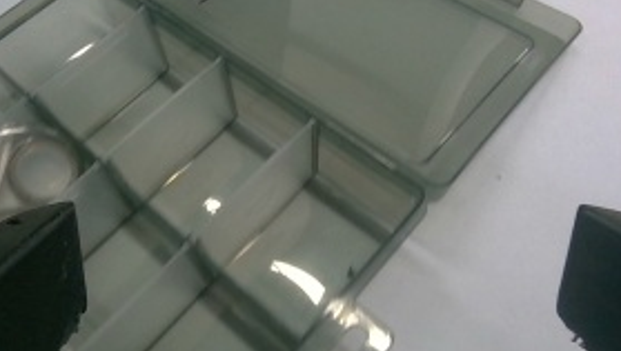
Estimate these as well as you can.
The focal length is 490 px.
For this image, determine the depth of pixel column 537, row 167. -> Measured from the camera, pixel column 537, row 167 is 21.9 centimeters away.
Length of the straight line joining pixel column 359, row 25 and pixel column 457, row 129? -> Measured in 3D, the distance from pixel column 359, row 25 to pixel column 457, row 129 is 7.9 centimeters.
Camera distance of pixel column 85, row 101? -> Pixel column 85, row 101 lies at roughly 21.1 centimeters from the camera.
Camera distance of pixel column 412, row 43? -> The estimated depth of pixel column 412, row 43 from the camera is 25.5 centimeters.
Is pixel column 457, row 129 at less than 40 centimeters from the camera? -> yes
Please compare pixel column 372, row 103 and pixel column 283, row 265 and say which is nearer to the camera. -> Between pixel column 372, row 103 and pixel column 283, row 265, the one more in the foreground is pixel column 283, row 265.
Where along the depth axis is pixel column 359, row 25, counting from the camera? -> Pixel column 359, row 25 sits 26.1 centimeters from the camera.
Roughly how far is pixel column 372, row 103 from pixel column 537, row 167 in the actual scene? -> Between pixel column 372, row 103 and pixel column 537, row 167, the distance is 7.8 centimeters.
